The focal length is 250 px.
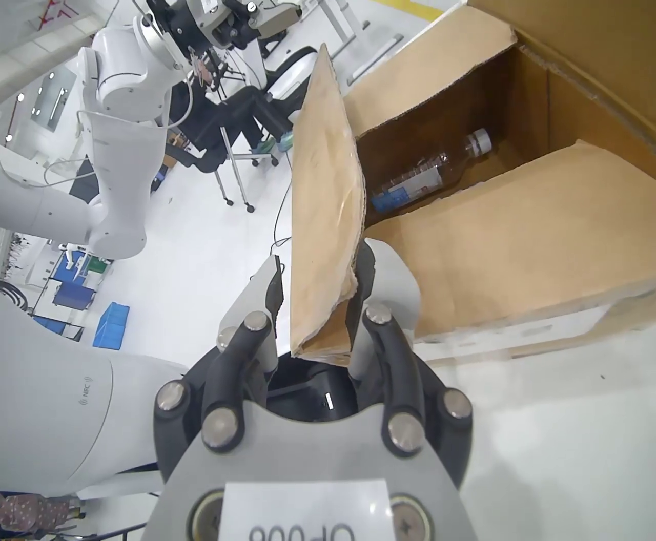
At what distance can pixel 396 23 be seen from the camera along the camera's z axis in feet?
5.815

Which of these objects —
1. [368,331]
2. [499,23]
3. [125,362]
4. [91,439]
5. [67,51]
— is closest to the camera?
[368,331]

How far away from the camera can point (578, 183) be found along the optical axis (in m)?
0.108

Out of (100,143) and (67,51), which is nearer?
(100,143)

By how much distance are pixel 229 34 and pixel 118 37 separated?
0.498 ft

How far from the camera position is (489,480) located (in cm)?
19.5

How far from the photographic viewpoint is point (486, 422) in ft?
0.702

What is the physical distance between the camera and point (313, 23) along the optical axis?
295.7 cm

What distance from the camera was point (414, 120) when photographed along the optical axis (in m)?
0.272

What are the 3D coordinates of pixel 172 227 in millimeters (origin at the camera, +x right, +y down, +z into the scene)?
(-1809, -441, 3062)

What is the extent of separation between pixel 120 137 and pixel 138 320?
2.946m

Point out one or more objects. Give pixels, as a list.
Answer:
- clear plastic bottle (430, 170)

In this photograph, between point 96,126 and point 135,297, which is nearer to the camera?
point 96,126

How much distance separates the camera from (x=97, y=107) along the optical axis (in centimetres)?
30.4

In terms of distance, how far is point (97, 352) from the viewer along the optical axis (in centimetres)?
39.2

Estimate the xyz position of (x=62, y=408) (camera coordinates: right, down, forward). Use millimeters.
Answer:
(-337, 192, 300)

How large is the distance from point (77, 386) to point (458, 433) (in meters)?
0.479

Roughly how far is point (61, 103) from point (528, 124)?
21.531 feet
